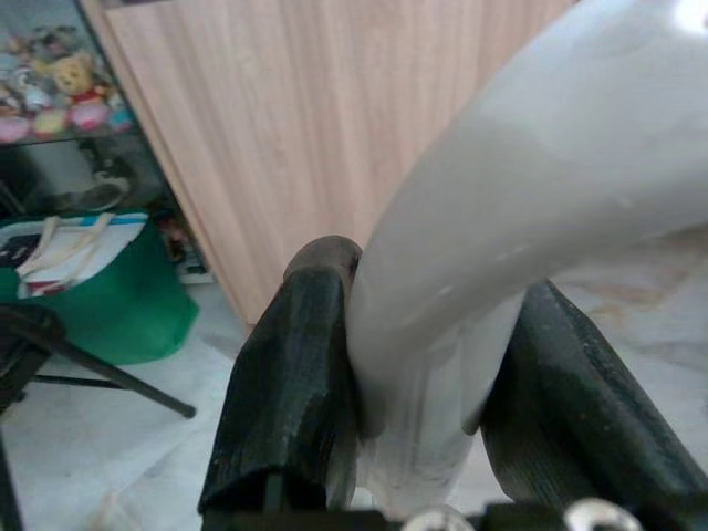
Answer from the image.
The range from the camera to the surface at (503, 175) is 63 millimeters.
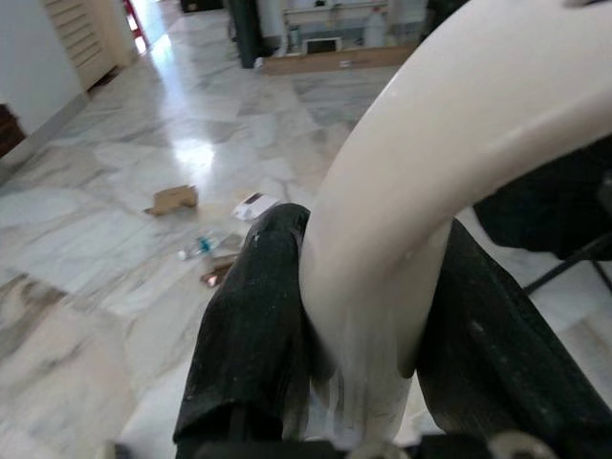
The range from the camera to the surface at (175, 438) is 60 millimeters.
